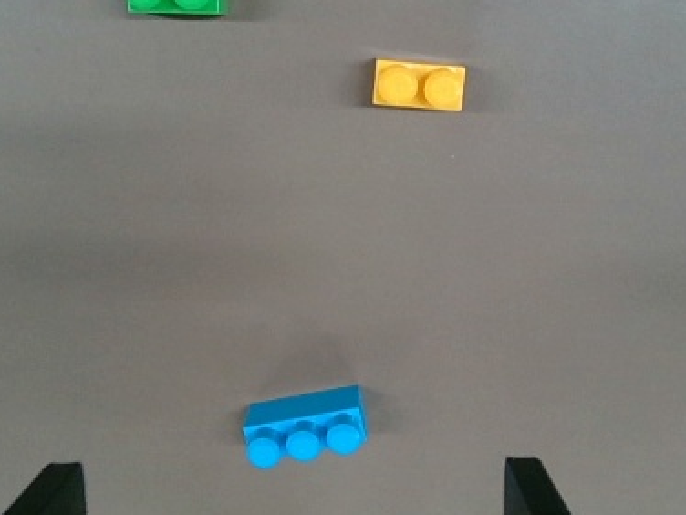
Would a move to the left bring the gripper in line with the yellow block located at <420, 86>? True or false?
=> False
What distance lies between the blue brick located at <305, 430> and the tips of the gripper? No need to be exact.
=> 40 centimeters
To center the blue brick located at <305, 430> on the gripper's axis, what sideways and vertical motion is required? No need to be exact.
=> Left by 2 centimeters, down by 15 centimeters
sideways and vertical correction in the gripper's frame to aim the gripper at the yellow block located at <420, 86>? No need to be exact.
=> Right by 6 centimeters, up by 12 centimeters
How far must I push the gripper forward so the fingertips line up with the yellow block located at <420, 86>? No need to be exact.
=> 34 centimeters
